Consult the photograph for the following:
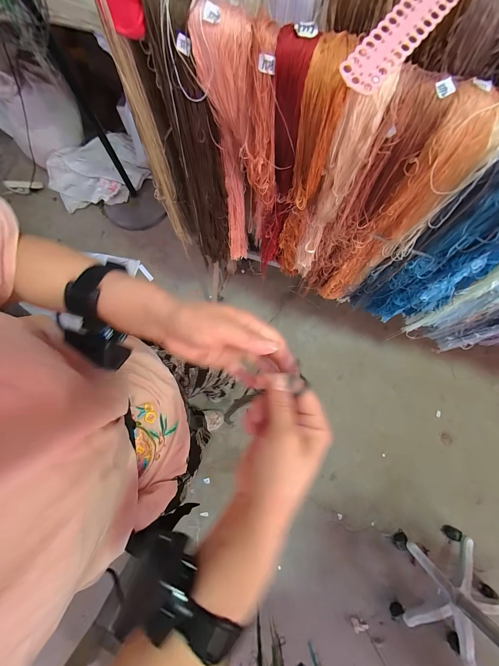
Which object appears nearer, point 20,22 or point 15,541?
point 15,541

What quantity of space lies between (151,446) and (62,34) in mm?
2329

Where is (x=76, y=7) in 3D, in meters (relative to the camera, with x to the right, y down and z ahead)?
(-0.657, -1.233, 0.900)

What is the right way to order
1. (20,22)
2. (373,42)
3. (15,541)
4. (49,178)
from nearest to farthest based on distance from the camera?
(15,541)
(373,42)
(20,22)
(49,178)

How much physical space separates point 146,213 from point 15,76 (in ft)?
2.975

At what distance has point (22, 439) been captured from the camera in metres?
0.155

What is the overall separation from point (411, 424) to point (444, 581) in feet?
1.745

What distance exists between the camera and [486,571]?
2.935ft

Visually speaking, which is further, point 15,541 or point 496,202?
point 496,202

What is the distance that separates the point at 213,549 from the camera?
0.591 ft

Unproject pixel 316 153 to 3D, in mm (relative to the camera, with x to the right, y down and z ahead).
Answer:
(115, -306, 406)

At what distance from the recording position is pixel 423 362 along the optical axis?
110.8cm

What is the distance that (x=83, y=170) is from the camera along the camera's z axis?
5.037ft

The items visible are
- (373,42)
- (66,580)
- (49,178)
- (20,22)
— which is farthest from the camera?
(49,178)

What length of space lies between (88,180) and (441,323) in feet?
6.794

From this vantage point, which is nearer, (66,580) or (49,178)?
(66,580)

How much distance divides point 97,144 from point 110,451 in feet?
6.304

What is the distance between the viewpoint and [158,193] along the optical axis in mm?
675

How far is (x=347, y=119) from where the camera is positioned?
1.188 feet

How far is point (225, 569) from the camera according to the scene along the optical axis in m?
0.171

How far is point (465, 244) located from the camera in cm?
46.7

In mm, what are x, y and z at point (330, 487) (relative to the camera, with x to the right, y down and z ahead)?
(358, 685, 1052)

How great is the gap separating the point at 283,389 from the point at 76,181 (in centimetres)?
208.5
